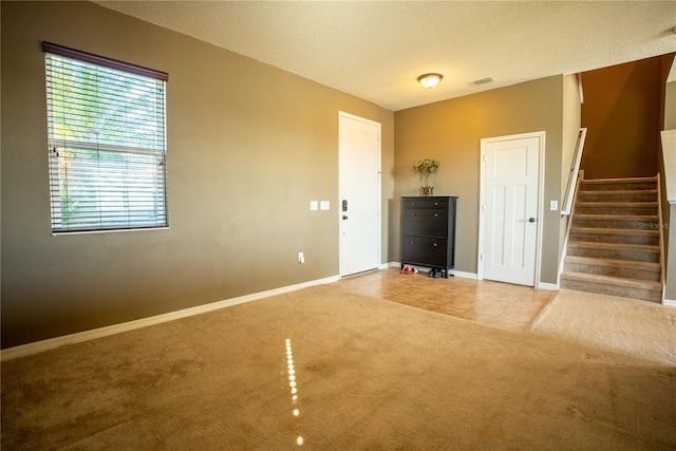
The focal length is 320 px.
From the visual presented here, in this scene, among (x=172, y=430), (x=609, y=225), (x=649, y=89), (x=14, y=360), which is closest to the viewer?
(x=172, y=430)

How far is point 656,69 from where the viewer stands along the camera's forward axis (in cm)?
568

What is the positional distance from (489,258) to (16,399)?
5.02 meters

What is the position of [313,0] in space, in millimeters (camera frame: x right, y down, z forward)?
(-199, -1808, 2559)

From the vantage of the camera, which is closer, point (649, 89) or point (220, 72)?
point (220, 72)

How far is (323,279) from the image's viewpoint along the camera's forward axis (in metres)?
4.50

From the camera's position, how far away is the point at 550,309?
3359 mm

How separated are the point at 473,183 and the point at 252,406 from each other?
4.29 metres

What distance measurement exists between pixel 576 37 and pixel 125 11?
4.14 metres

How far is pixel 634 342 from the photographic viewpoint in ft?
8.36

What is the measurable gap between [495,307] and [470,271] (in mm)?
1482

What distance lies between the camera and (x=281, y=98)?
389 cm

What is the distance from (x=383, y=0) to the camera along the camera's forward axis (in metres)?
2.56

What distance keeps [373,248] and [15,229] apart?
425cm

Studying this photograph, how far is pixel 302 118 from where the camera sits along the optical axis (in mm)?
4137

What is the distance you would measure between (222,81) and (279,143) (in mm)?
895

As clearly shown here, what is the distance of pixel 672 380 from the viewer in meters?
1.98

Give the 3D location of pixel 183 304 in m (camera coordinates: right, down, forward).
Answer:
(-1.53, 0.78, 3.14)

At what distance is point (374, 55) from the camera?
137 inches

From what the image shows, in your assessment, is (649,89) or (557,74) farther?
(649,89)

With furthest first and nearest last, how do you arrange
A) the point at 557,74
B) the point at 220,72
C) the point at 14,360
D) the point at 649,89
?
the point at 649,89 → the point at 557,74 → the point at 220,72 → the point at 14,360

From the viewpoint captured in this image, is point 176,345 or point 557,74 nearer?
point 176,345

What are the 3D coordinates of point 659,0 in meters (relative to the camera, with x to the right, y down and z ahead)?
(2.58, -1.81, 2.56)
